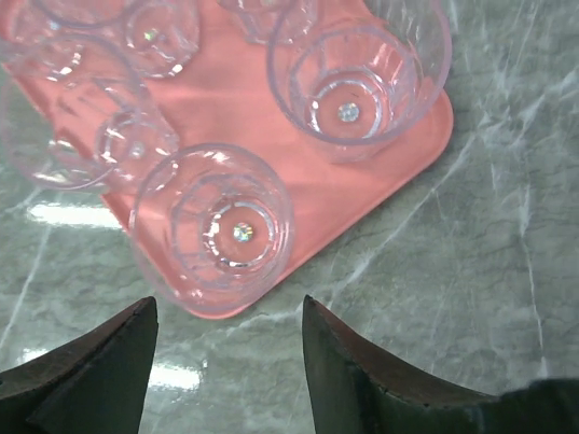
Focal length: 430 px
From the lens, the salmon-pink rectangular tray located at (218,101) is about 29.9 centimetres away.
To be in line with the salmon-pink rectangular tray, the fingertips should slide 1.3 centimetres to the left.
